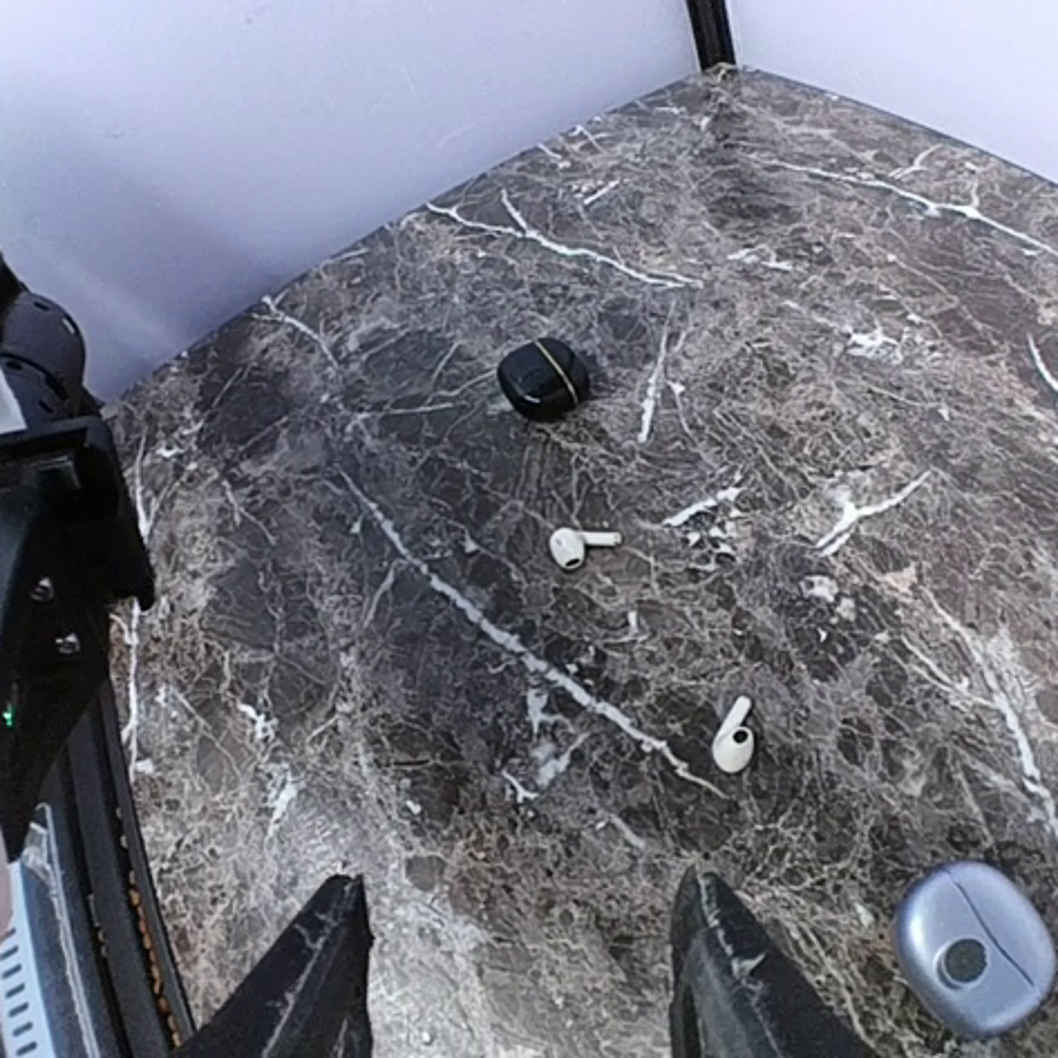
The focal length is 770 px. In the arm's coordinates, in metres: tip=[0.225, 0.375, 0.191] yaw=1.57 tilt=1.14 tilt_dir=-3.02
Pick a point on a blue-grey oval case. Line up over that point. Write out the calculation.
Blue-grey oval case: pixel (974, 945)
Where the gripper would land: (662, 990)
Error right in the picture ≈ 0.104 m
Error up in the picture ≈ -0.004 m
Picture right, in the arm's axes = (cos(yaw), sin(yaw)) = (cos(1.57), sin(1.57)) = (0.001, 1.000)
Picture up, in the arm's axes = (-sin(yaw), cos(yaw)) = (-1.000, 0.001)
Move = error right × picture right + error up × picture up = 0.104 × (0.001, 1.000) + (-0.004) × (-1.000, 0.001) = (0.004, 0.104) m
New position = tip + move = (0.225, 0.375) + (0.004, 0.104) = (0.229, 0.479) m
Distance to move = √(0.004² + 0.104²) = 0.104 m
Lined up already (within 0.02 m)? 0.104 ≥ 0.02, so no
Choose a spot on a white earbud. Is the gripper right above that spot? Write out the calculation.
White earbud: pixel (734, 739)
Where the gripper would land: (662, 990)
Error right in the picture ≈ 0.035 m
Error up in the picture ≈ 0.091 m
Picture right, in the arm's axes = (cos(yaw), sin(yaw)) = (cos(1.57), sin(1.57)) = (0.001, 1.000)
Picture up, in the arm's axes = (-sin(yaw), cos(yaw)) = (-1.000, 0.001)
Move = error right × picture right + error up × picture up = 0.035 × (0.001, 1.000) + 0.091 × (-1.000, 0.001) = (-0.091, 0.035) m
New position = tip + move = (0.225, 0.375) + (-0.091, 0.035) = (0.134, 0.410) m
Distance to move = √((-0.091)² + 0.035²) = 0.097 m
Lined up (within 0.02 m)? 0.097 ≥ 0.02, so no
